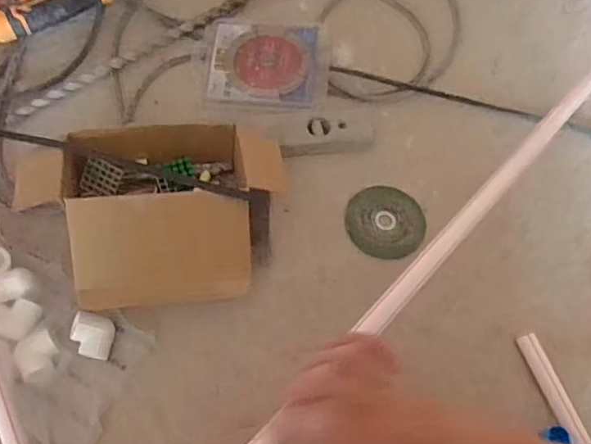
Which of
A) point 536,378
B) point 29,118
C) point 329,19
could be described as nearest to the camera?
point 536,378

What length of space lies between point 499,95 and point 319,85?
23.9 cm

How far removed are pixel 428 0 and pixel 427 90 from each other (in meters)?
0.160

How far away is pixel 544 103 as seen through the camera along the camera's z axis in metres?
0.748

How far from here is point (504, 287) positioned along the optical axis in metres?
0.636

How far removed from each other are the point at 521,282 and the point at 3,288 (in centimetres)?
55.7

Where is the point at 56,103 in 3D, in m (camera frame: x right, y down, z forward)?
(-0.293, -0.143, 0.686)

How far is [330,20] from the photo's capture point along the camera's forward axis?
2.594 feet

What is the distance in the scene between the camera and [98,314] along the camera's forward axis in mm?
562

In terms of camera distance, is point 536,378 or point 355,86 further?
point 355,86

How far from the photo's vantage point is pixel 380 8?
2.638 ft

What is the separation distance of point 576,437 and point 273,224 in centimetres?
38.1

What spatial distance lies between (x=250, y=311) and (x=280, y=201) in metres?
0.134

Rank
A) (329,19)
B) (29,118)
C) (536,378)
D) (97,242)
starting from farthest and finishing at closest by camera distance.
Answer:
(329,19)
(29,118)
(536,378)
(97,242)

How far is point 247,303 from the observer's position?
23.63 inches

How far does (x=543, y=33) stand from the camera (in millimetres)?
835

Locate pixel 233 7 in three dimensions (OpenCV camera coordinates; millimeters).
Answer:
(-85, -289, 779)

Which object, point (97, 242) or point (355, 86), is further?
point (355, 86)

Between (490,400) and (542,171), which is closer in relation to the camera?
(490,400)

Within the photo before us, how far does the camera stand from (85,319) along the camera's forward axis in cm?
55.5

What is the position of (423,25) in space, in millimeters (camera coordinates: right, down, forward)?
(176, -269, 799)

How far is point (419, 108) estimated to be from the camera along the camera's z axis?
2.406ft

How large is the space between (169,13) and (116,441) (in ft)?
1.791
